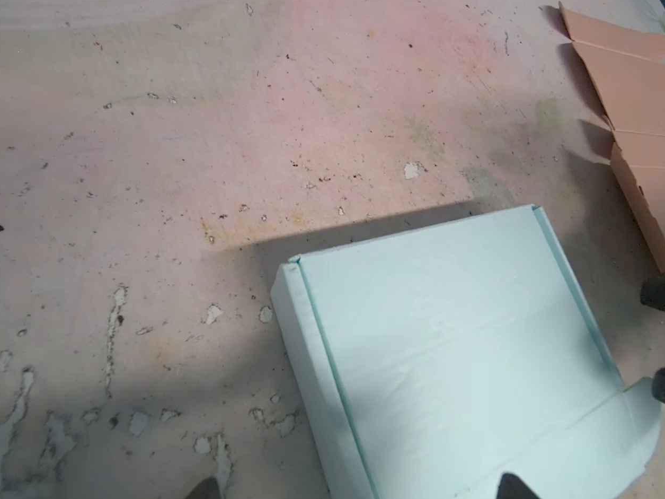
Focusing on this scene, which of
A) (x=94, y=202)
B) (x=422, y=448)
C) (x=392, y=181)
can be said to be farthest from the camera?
(x=392, y=181)

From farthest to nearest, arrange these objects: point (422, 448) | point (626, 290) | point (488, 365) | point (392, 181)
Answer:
point (626, 290), point (392, 181), point (488, 365), point (422, 448)

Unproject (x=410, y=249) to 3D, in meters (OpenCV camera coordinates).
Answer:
(0.036, 0.001, 0.161)

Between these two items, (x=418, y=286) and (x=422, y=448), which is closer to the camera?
(x=422, y=448)

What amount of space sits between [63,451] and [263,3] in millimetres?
252

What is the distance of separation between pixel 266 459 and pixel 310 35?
0.240 metres

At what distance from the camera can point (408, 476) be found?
0.394 ft

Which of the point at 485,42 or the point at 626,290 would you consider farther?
the point at 485,42

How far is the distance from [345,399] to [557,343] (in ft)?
0.377

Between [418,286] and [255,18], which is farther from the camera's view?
[255,18]

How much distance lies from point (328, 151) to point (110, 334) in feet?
0.467

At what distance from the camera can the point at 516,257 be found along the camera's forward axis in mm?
180

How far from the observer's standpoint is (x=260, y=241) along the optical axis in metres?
0.185

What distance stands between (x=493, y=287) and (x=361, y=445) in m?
0.096

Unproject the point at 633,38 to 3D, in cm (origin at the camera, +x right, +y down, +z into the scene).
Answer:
(35.5, -22.8, 42.0)

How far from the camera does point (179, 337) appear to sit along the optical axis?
6.19 inches

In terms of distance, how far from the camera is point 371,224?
21.0cm

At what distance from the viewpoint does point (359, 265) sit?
149 millimetres

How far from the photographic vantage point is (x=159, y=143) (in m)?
0.190

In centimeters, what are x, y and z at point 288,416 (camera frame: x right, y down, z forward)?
(-1.9, 7.1, 15.6)

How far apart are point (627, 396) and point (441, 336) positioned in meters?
0.115

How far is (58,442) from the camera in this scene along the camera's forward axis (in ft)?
0.432

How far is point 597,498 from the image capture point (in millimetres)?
145
